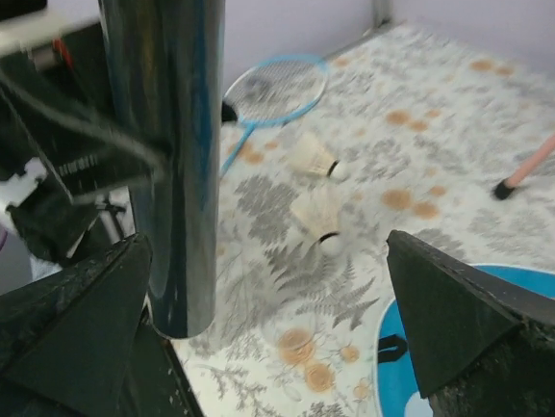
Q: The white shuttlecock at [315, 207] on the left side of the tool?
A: no
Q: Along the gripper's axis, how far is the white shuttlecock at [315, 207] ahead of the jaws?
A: 0.227 meters
